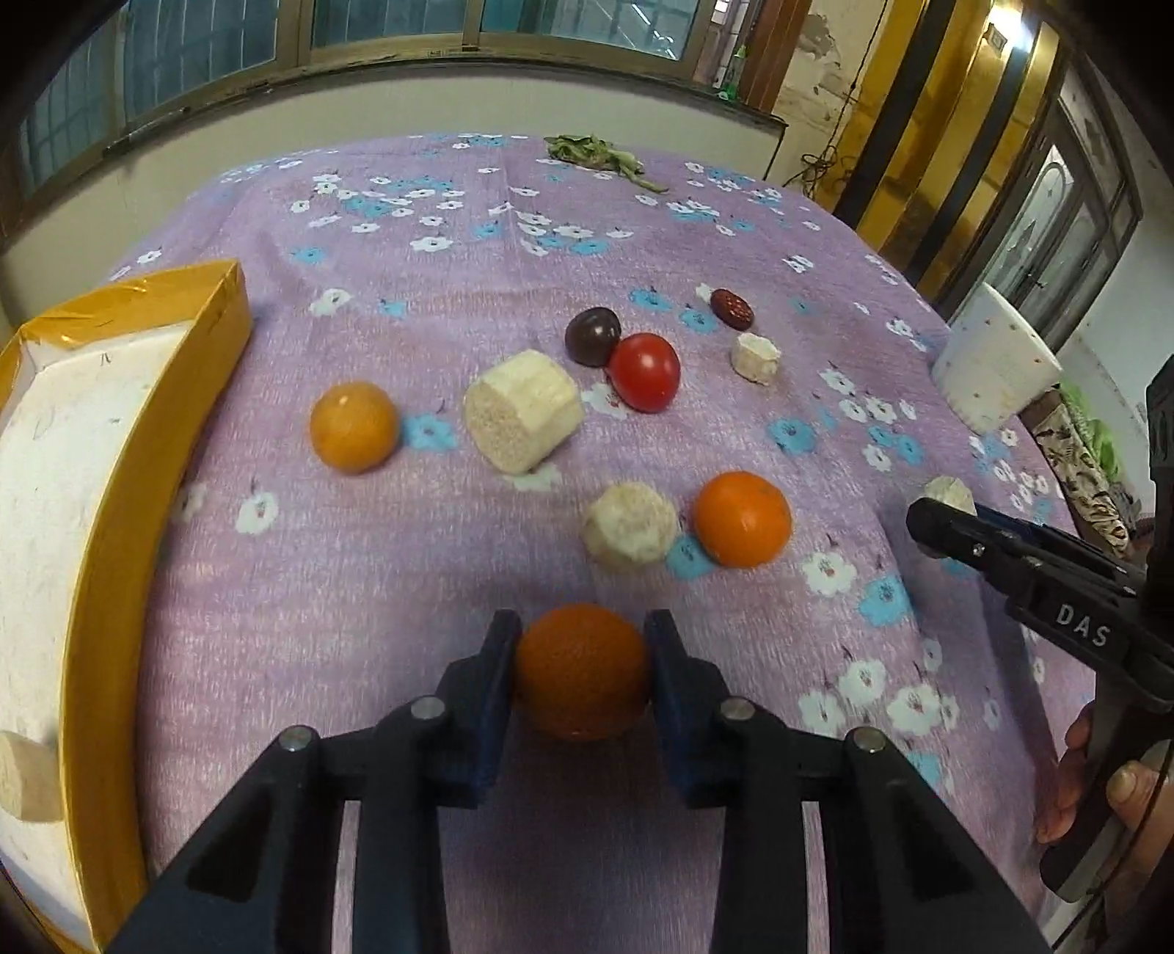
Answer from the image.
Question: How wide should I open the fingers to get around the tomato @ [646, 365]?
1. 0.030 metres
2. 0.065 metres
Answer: 1.

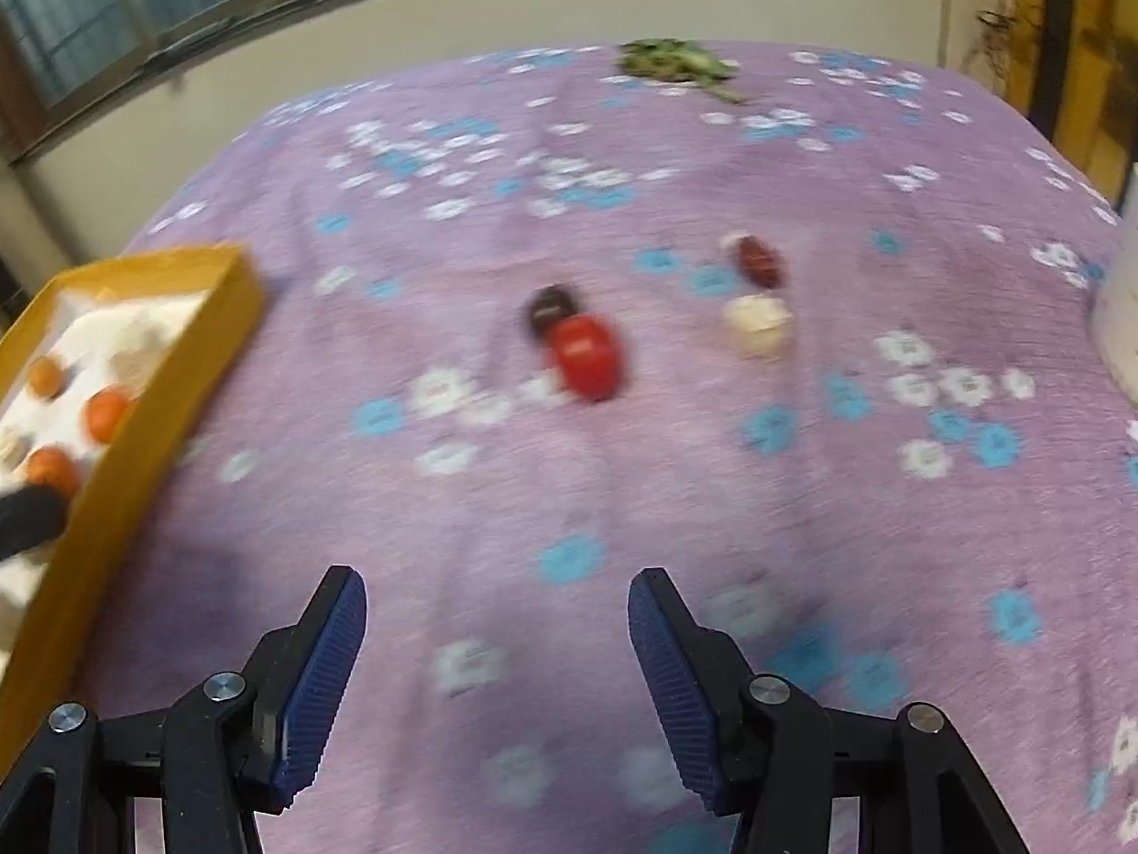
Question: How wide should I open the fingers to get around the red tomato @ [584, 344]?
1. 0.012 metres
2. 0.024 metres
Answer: 2.

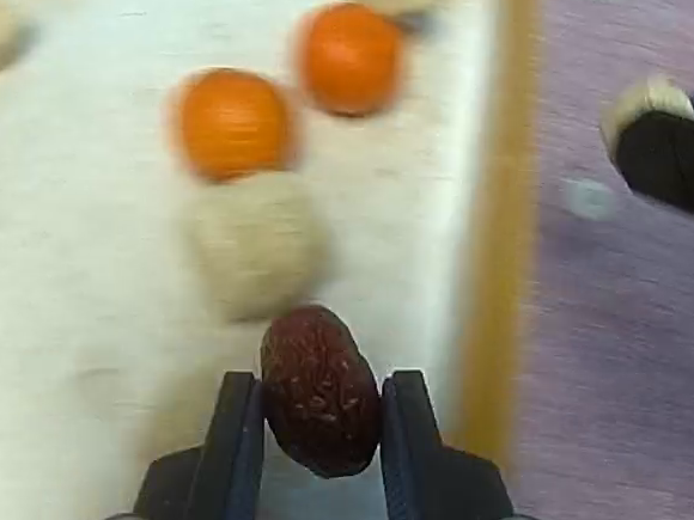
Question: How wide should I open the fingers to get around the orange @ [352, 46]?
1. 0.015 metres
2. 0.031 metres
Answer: 2.

